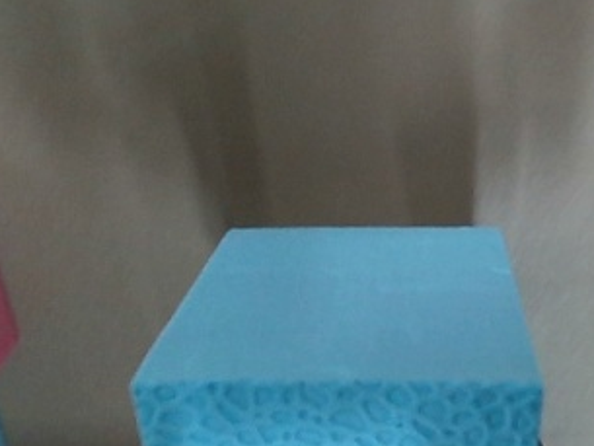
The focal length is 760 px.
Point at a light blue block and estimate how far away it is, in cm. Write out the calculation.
Position in the image: (337, 388)
Edge pixels: (141, 432), (538, 432)
Size in pixels = 538 - 141 = 397 px
Physical size ≈ 5.8 cm
Depth = focal length · physical size / size in pixels = 760 · 5.8 / 397 = 11.1 cm
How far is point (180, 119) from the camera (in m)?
0.18
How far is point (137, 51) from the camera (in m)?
0.18
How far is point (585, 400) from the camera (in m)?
0.21
